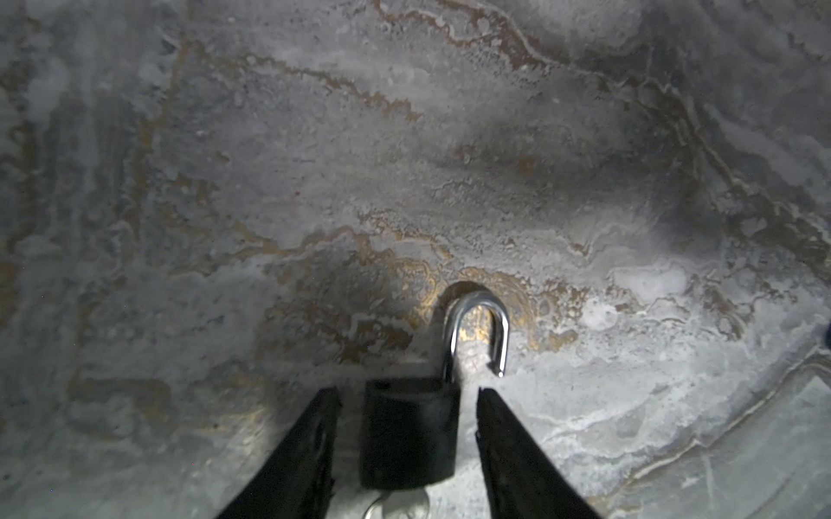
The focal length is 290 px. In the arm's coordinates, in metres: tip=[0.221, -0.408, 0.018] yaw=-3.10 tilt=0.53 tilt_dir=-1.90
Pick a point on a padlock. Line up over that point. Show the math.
Padlock: at (411, 408)
Going straight down, the gripper lands at: (406, 410)
Gap right in the image ≈ 0.001 m
Gap up in the image ≈ 0.002 m
Image right, in the arm's axes = (cos(yaw), sin(yaw)) = (cos(-3.10), sin(-3.10)) = (-0.999, -0.042)
Image up, in the arm's axes = (-sin(yaw), cos(yaw)) = (0.042, -0.999)
Move = gap right × image right + gap up × image up = 0.001 × (-0.999, -0.042) + 0.002 × (0.042, -0.999) = (-0.001, -0.002) m
Target = tip + move = (0.221, -0.408) + (-0.001, -0.002) = (0.220, -0.410) m
Distance to move = √((-0.001)² + (-0.002)²) = 0.002 m
Lined up before moving (within 0.02 m)? 0.002 < 0.02, so yes
